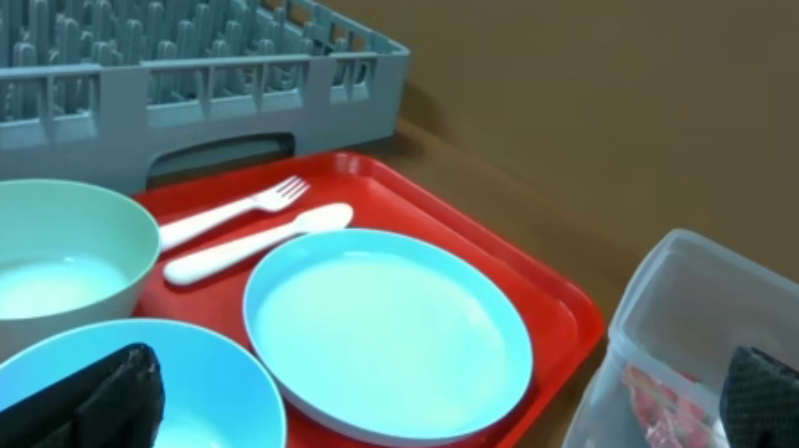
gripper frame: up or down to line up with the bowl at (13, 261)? down
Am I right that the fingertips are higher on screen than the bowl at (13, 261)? no
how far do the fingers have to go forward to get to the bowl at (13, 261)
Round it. 20 centimeters
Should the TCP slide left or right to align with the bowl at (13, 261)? left
